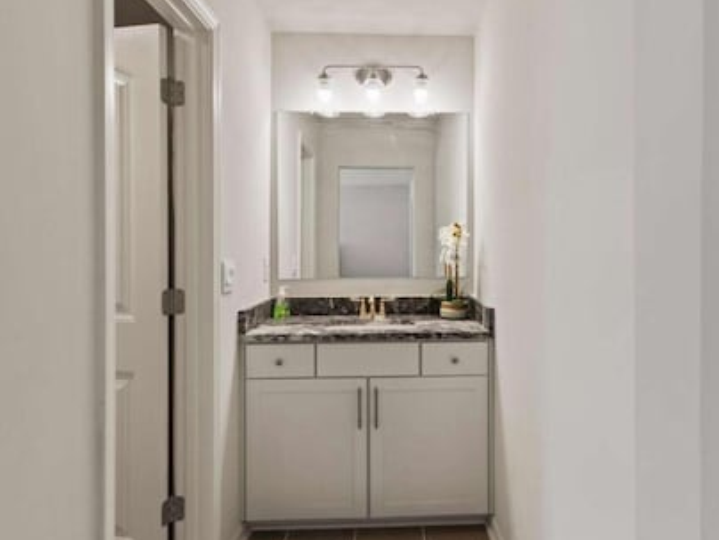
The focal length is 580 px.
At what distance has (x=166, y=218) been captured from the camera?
224cm

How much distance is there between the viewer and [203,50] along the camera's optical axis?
224 centimetres

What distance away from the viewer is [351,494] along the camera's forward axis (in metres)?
2.77

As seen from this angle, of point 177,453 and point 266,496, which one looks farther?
point 266,496

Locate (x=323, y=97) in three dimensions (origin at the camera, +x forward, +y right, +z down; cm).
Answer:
(335, -20, -100)

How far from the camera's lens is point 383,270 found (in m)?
3.45

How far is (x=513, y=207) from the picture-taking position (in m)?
2.17

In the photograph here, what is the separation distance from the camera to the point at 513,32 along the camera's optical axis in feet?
7.14

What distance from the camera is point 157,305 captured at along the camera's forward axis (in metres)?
2.22

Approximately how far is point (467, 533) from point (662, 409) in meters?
2.13

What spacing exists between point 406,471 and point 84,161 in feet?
6.68

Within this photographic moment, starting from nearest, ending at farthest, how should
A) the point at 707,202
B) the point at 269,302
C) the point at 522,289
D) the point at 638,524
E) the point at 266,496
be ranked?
1. the point at 707,202
2. the point at 638,524
3. the point at 522,289
4. the point at 266,496
5. the point at 269,302

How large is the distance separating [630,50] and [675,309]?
0.52 m

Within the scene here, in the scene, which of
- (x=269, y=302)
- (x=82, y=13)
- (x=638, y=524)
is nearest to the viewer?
(x=638, y=524)

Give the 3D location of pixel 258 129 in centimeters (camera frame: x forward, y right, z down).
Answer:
(308, -52, -74)

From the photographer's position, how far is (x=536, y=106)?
1807 mm

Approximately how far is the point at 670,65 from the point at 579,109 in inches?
21.5

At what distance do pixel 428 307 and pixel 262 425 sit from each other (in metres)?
1.16

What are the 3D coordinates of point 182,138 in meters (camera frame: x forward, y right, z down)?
(2.24, -0.66, -0.50)

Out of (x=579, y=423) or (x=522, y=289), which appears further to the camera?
(x=522, y=289)

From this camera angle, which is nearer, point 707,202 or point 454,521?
point 707,202

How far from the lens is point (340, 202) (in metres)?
3.45

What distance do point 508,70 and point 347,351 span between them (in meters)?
1.43
